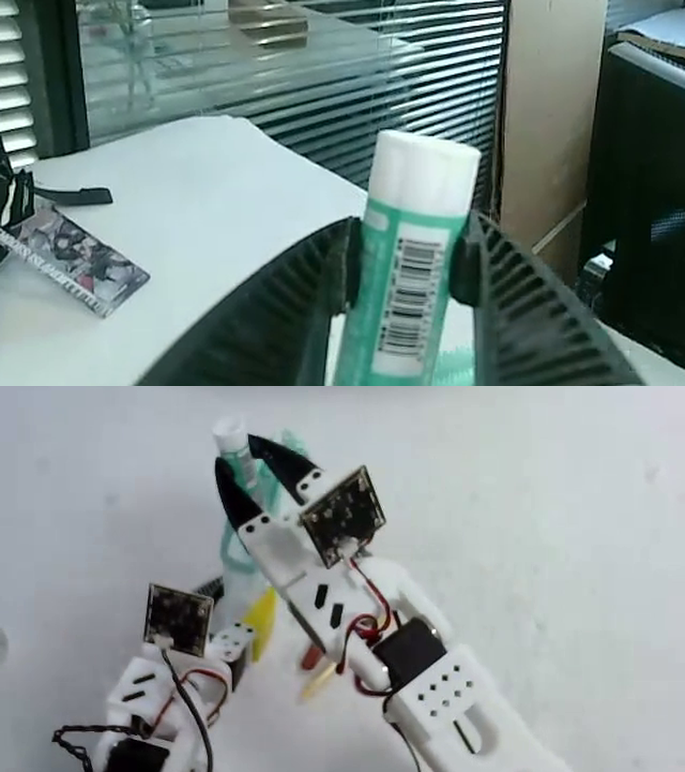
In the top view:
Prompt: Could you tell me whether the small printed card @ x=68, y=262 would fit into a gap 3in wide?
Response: Yes.

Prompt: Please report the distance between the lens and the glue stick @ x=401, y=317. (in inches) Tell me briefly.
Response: I'd say 5.1in.

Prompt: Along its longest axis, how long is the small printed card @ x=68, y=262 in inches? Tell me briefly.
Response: It's 3.8in long.

